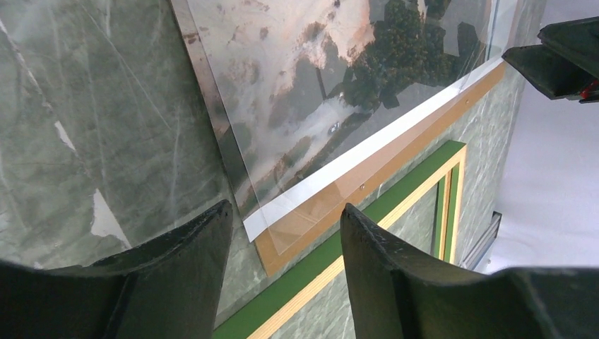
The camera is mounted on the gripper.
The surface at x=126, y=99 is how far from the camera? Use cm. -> around 11.6 cm
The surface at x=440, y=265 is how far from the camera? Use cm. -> around 7.5 cm
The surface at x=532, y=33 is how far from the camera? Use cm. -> around 43.9 cm
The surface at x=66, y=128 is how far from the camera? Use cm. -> around 10.7 cm
